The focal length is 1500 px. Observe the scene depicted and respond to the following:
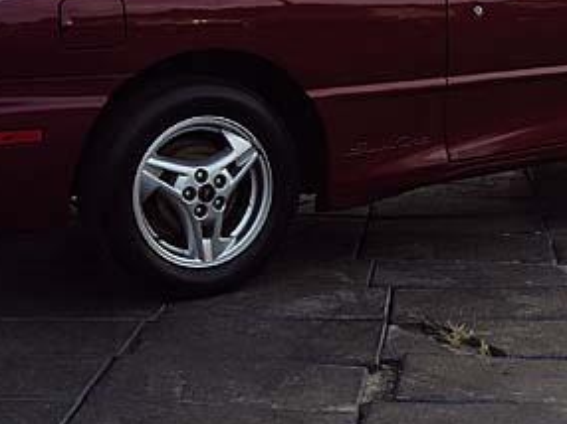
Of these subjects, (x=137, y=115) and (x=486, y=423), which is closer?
(x=486, y=423)

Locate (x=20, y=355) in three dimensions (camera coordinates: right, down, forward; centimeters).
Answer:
(-72, 39, 420)

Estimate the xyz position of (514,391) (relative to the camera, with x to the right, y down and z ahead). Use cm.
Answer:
(58, 45, 377)

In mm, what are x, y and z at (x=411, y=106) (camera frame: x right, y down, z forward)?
(422, -349, 4938)

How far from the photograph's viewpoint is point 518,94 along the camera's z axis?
515 centimetres

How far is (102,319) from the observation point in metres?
4.51

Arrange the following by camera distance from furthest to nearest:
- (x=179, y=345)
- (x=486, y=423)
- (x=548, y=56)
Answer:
(x=548, y=56) → (x=179, y=345) → (x=486, y=423)

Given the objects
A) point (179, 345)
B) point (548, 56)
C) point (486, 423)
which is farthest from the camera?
point (548, 56)

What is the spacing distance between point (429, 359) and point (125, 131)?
1.13 m

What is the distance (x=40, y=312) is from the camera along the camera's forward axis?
4.64m

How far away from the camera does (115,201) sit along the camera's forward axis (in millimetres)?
4449

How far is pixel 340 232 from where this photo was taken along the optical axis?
18.3ft

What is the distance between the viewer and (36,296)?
4.82 metres

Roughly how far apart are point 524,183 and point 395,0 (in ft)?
5.62

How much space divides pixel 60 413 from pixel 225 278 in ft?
3.45

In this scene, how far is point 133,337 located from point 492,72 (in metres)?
1.60

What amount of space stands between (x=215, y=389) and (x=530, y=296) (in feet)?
3.88

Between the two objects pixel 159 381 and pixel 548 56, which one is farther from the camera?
pixel 548 56

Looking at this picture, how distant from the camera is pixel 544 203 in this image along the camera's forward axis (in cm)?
593

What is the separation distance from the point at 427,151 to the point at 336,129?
384mm

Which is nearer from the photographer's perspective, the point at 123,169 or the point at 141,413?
the point at 141,413

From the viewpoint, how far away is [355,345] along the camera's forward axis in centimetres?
418

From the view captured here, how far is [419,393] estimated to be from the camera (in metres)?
3.78
